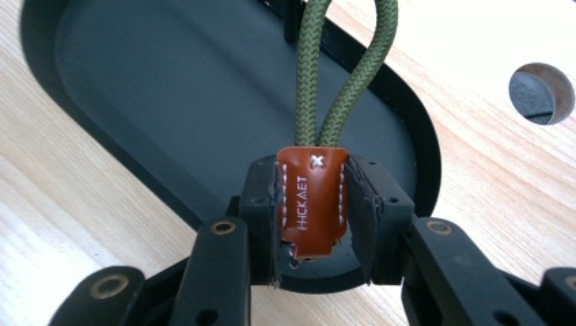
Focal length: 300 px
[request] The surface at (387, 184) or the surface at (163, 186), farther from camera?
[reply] Probably the surface at (163, 186).
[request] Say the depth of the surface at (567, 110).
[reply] Around 222mm.
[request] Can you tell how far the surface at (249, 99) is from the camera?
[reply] That's 212mm.
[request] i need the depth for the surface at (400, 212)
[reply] The surface at (400, 212) sits about 74mm away.
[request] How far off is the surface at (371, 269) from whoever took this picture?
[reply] It's 79mm away.
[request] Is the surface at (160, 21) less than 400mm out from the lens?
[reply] yes
